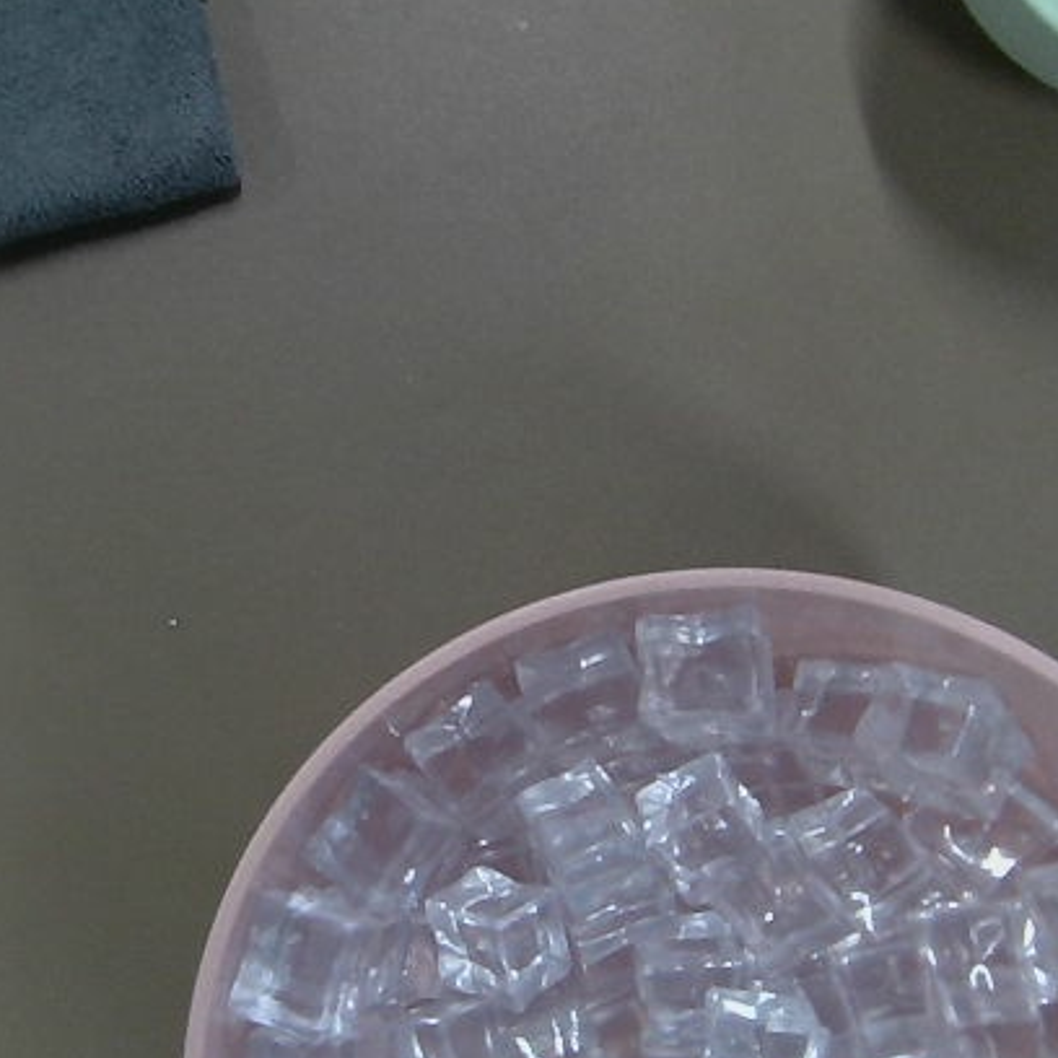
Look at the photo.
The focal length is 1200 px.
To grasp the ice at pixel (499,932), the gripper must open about 2.8 cm.
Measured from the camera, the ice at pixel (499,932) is 26.5 cm away.
